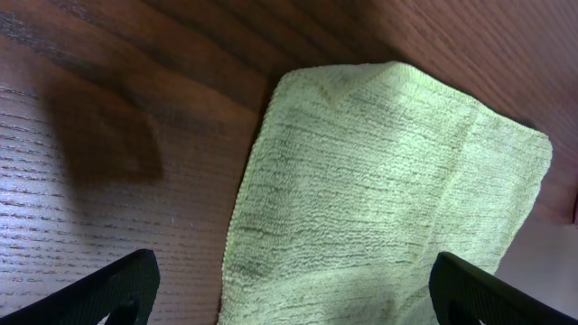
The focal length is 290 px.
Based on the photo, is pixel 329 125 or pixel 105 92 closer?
pixel 105 92

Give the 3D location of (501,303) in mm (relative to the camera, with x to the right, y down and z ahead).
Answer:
(45, 30, 63)

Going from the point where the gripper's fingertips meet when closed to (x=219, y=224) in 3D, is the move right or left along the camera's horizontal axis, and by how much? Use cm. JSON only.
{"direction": "left", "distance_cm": 3.3}

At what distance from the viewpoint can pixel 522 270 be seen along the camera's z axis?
36.2cm

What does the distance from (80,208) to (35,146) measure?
0.085 feet

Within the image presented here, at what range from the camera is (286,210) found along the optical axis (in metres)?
0.146

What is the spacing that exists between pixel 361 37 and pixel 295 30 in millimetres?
38

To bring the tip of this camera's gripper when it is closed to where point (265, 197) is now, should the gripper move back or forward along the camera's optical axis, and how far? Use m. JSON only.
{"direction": "forward", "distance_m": 0.046}

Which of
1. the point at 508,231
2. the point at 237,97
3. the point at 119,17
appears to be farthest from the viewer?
the point at 508,231

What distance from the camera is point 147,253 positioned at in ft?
0.308

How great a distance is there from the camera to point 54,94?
3.71 inches

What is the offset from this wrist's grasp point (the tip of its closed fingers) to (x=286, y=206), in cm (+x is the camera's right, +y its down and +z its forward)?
(-0.1, -1.3, 5.0)

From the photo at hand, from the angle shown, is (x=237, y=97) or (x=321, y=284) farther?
(x=321, y=284)

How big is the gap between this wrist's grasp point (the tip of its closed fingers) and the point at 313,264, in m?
0.073

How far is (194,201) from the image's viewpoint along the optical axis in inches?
5.06

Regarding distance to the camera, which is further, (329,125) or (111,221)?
(329,125)

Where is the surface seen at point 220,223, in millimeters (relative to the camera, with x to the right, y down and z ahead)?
(-33, 28, 138)

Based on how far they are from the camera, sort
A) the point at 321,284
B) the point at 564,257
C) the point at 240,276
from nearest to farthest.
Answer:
the point at 240,276 → the point at 321,284 → the point at 564,257

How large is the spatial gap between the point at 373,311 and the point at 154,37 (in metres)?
0.211

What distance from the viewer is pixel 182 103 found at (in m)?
0.114

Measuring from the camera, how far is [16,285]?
10.5 cm

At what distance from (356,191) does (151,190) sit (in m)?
0.103

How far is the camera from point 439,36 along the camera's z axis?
17.2cm

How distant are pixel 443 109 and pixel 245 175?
0.427 feet

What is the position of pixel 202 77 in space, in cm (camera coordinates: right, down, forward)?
(-3.5, -3.4, 11.5)

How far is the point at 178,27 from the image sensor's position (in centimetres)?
10.6

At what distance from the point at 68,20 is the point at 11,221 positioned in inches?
2.75
